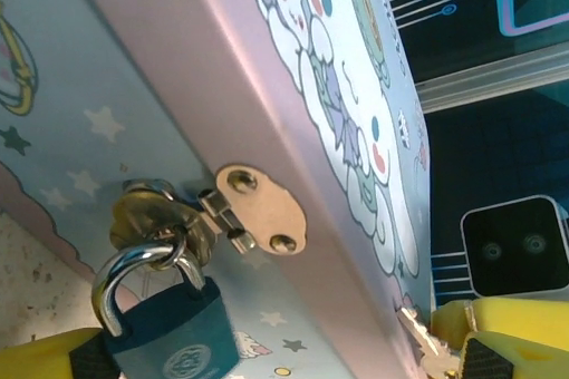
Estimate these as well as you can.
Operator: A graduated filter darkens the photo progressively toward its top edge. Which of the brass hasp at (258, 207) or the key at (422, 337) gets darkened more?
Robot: the brass hasp
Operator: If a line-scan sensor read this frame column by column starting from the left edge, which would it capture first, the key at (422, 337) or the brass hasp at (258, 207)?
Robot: the brass hasp
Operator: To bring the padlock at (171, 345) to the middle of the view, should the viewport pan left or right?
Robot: left
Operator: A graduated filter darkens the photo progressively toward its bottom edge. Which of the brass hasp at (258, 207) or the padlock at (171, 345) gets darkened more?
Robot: the padlock
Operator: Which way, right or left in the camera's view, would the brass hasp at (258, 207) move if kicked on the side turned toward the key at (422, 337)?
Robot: left
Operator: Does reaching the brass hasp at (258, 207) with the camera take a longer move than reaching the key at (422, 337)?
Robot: no
